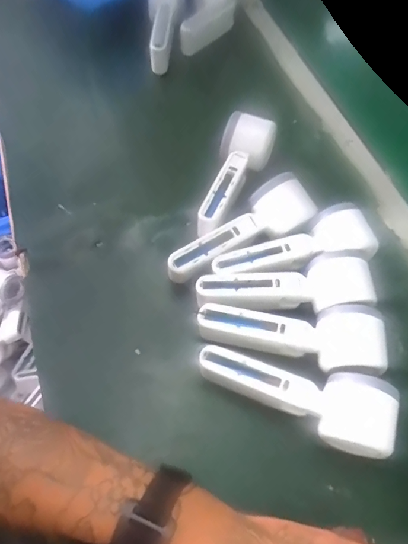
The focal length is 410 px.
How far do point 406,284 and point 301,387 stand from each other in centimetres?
17.2

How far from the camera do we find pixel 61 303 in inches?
16.09

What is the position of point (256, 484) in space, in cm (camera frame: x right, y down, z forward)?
(4.6, 18.7, 35.6)

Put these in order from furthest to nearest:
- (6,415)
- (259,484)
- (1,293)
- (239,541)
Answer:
1. (1,293)
2. (259,484)
3. (6,415)
4. (239,541)

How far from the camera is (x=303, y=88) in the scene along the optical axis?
574 millimetres

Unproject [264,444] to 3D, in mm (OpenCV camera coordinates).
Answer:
(55, 156, 366)

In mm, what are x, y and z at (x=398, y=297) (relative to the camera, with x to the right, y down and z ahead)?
(194, 25, 411)

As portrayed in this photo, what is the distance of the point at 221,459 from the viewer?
366 millimetres

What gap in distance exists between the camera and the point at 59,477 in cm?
26.4

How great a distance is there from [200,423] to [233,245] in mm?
171

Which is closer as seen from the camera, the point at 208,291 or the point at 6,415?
the point at 6,415

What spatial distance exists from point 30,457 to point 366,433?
0.825 ft

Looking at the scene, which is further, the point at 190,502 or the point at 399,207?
the point at 399,207

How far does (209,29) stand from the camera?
23.24 inches

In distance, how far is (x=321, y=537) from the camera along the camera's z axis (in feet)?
0.871

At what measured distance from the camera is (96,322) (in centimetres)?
41.2

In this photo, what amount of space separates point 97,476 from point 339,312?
0.239 m

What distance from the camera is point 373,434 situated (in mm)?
322

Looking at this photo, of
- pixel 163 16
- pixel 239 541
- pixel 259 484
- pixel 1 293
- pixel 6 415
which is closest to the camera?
pixel 239 541

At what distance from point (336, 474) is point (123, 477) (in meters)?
0.186

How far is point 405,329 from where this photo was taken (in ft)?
1.305

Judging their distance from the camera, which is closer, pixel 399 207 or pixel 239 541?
pixel 239 541

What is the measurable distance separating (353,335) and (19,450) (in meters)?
0.276
